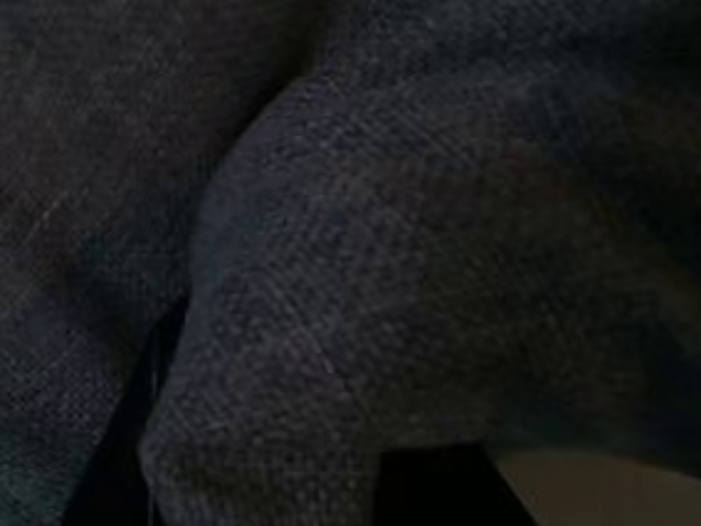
Prompt: What's the camera's distance to the spot at x=302, y=174 in inches?
Response: 2.8

Prompt: What distance is the spot at x=346, y=450 from the camera at in inches?
Response: 2.5

Prompt: How far into the scene is the spot at x=410, y=53, counting from the camera in inches?
Response: 2.9

Prompt: how far away is the spot at x=465, y=213 from the camera in this shot
Give it in inches.
Response: 2.7

